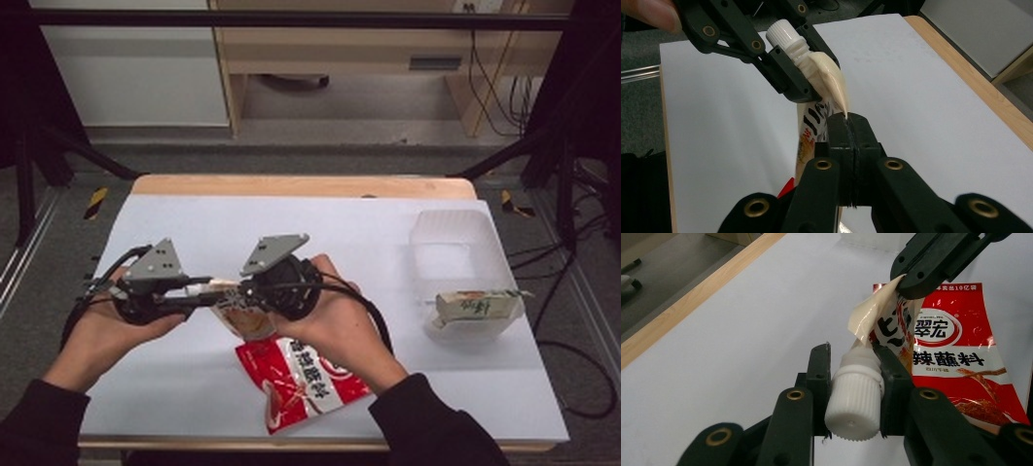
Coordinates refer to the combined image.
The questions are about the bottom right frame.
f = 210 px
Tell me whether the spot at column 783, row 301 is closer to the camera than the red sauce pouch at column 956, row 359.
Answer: No
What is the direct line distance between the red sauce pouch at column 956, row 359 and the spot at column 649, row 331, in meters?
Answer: The spot at column 649, row 331 lies at a distance from the red sauce pouch at column 956, row 359 of about 0.51 m.
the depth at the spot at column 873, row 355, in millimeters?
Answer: The spot at column 873, row 355 has a depth from the camera of 93 mm.
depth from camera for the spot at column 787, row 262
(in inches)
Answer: From the viewpoint of this photo, the spot at column 787, row 262 is 17 in away.
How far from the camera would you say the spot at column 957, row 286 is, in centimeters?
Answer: The spot at column 957, row 286 appears at a camera distance of 31 cm.
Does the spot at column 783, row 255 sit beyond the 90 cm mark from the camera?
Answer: No
